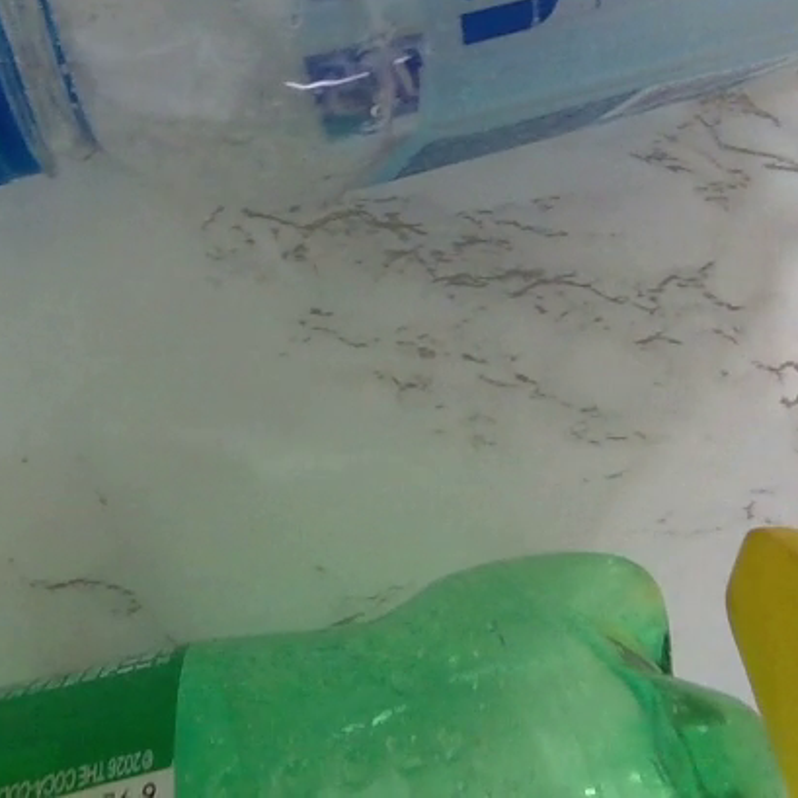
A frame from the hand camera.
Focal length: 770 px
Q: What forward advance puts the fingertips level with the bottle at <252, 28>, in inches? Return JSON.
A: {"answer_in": 1.0}
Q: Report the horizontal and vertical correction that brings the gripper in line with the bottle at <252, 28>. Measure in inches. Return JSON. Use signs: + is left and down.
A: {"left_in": 0.5, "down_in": -2.3}
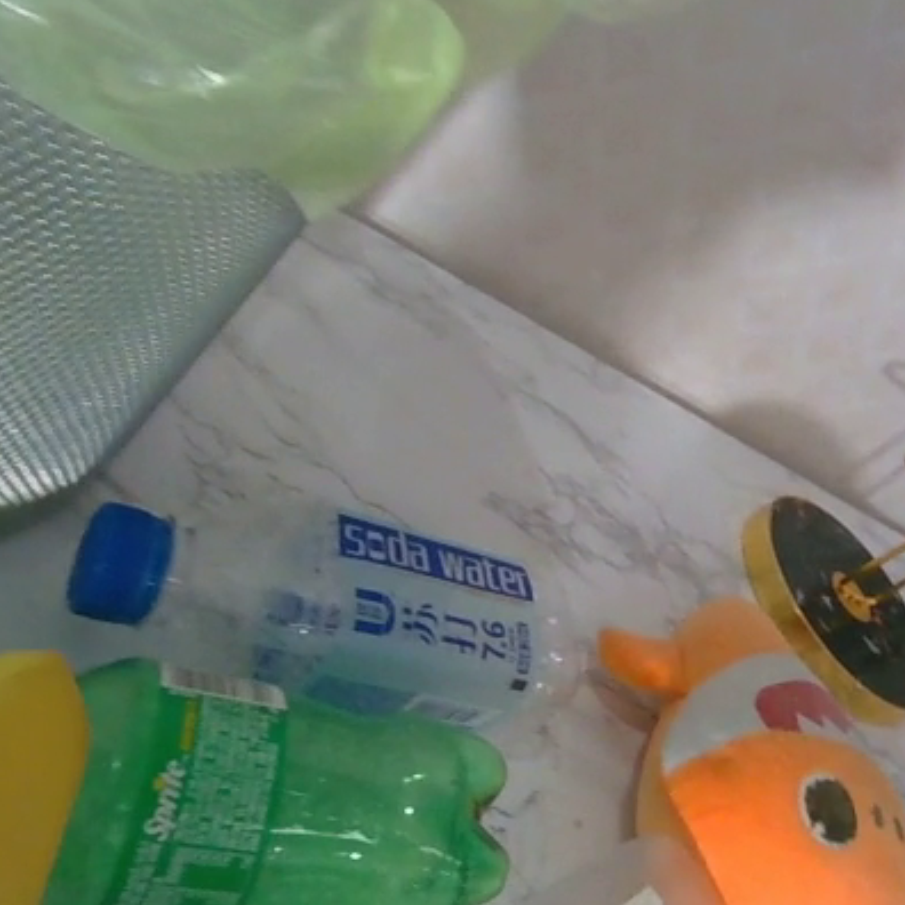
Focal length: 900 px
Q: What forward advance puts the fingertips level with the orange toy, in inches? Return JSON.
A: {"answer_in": 5.2}
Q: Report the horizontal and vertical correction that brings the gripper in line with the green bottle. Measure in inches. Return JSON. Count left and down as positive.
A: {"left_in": 2.5, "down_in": 4.1}
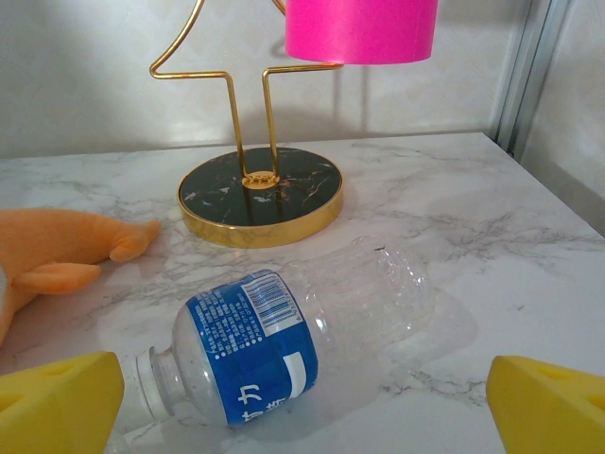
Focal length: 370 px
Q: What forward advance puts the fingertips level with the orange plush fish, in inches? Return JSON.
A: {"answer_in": 5.9}
